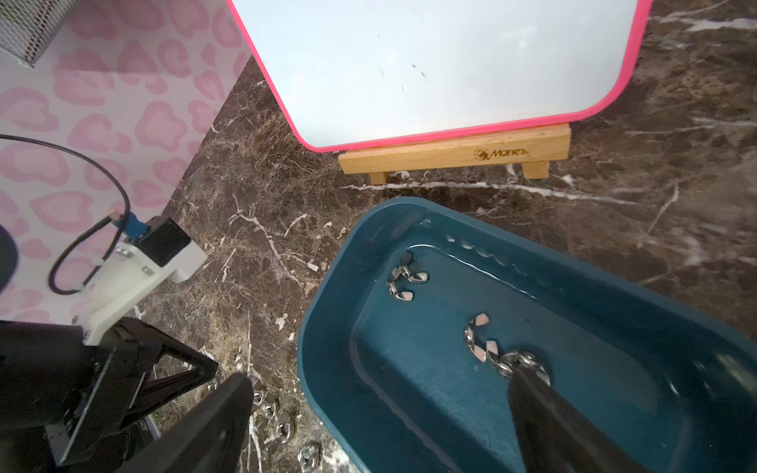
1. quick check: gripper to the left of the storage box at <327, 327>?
Nope
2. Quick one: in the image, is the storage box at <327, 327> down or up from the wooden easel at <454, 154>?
Down
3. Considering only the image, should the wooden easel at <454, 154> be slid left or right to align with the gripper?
Left
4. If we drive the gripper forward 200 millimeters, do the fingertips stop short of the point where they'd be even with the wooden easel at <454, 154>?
Nope
